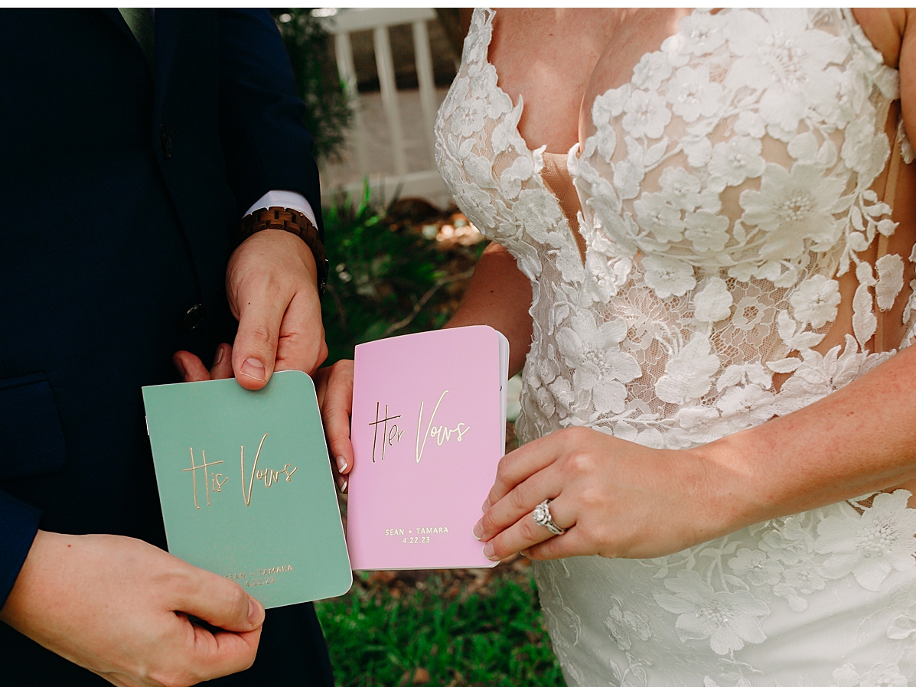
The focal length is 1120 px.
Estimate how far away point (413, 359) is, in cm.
65.9
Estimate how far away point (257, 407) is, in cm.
65.5
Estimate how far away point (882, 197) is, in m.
0.60
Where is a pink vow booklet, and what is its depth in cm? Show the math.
Pixel: (425, 447)
Opposite edges: (401, 568), (451, 329)
Size in the image = sqrt((451 - 401)^2 + (568 - 329)^2) = 244 px
Real size: about 14.2 cm
Depth = focal length * real size / size in the image = 1120 * 14.2 / 244 = 65.2 cm
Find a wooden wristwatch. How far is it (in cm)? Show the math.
Pixel: (292, 226)
Opposite edges: (253, 212), (327, 260)
Size in the image = sqrt((327 - 253)^2 + (260 - 212)^2) = 88 px
Real size: about 6.1 cm
Depth = focal length * real size / size in the image = 1120 * 6.1 / 88 = 77.6 cm
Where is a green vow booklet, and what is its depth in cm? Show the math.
Pixel: (251, 485)
Opposite edges: (190, 382), (317, 597)
Size in the image = sqrt((317 - 190)^2 + (597 - 382)^2) = 250 px
Real size: about 14.4 cm
Depth = focal length * real size / size in the image = 1120 * 14.4 / 250 = 64.5 cm
